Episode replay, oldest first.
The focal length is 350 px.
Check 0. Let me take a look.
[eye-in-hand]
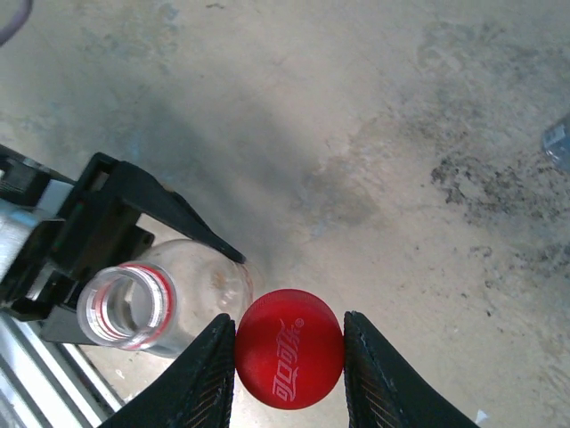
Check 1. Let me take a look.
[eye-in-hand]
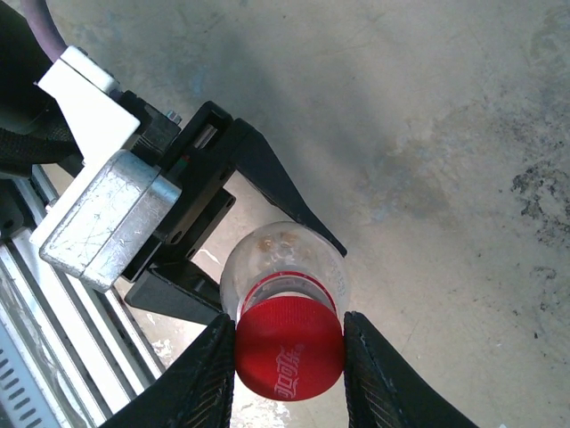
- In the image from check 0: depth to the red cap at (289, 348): 9.3 centimeters
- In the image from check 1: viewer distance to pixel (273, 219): 34.1 centimeters
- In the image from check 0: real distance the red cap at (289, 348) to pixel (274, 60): 37.5 centimeters
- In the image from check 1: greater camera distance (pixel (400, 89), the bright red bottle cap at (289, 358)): Pixel (400, 89)
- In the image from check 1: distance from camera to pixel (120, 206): 10.7 centimeters
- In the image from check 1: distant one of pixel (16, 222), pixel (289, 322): Pixel (16, 222)
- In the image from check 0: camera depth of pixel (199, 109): 39.7 centimeters
